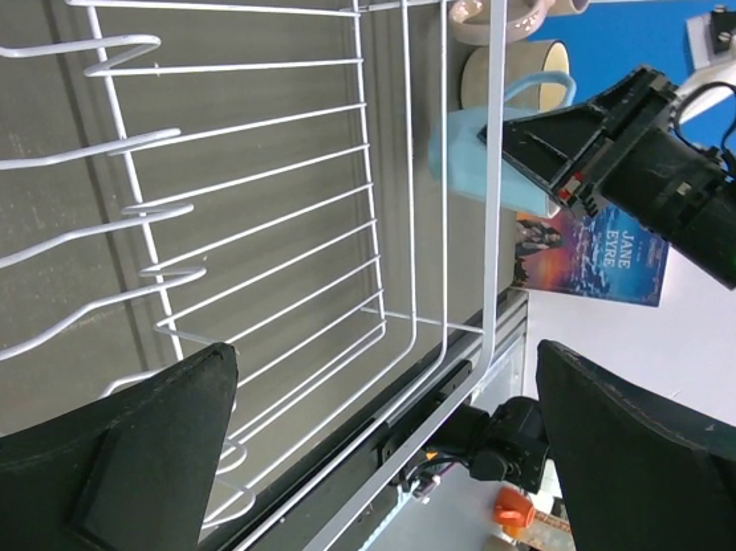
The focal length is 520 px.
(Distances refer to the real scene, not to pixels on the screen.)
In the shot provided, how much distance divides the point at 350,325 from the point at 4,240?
0.268m

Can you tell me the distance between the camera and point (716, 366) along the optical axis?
2.317 feet

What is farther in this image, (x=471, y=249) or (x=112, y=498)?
(x=471, y=249)

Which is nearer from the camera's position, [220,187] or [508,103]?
[220,187]

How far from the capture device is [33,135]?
22.9 cm

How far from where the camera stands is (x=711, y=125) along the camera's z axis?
0.585 m

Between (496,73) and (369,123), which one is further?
(369,123)

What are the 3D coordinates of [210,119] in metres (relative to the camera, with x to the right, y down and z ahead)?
(-0.090, -0.089, 0.300)

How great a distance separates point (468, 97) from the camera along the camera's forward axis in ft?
1.710

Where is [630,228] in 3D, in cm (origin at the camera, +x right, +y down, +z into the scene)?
(34.2, -6.1, 66.4)

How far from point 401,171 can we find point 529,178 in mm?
129

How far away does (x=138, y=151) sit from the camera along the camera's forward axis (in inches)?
10.61

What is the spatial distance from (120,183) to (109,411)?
199mm

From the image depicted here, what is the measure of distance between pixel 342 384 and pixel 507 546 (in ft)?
2.040

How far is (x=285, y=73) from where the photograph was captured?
1.113 ft

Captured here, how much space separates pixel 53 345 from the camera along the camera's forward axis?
0.823ft

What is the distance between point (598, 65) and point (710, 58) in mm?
315

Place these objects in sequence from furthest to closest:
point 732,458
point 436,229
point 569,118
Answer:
point 436,229 > point 569,118 > point 732,458

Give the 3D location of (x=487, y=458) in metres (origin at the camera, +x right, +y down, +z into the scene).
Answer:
(0.119, 0.182, 0.507)

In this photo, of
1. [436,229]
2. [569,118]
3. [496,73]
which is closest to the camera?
[496,73]

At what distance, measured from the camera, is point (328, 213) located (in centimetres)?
39.8

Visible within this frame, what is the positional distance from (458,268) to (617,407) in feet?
1.674

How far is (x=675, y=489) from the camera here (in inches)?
2.94
